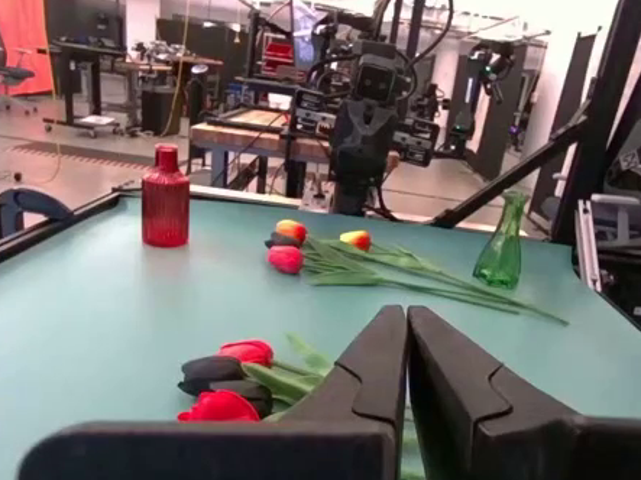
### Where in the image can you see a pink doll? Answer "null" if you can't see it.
null

